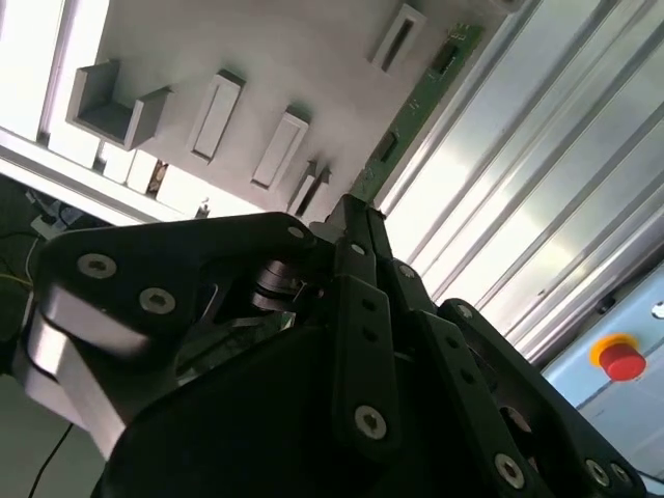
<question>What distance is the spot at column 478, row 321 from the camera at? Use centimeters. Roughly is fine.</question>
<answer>about 12 cm</answer>
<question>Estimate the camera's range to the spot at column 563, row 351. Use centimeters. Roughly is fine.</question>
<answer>about 35 cm</answer>
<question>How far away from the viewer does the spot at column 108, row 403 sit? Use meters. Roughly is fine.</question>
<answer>about 0.07 m</answer>
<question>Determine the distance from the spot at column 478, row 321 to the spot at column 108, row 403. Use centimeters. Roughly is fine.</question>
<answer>about 10 cm</answer>
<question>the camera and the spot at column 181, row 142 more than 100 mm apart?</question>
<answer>yes</answer>
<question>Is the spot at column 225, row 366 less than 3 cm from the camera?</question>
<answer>no</answer>
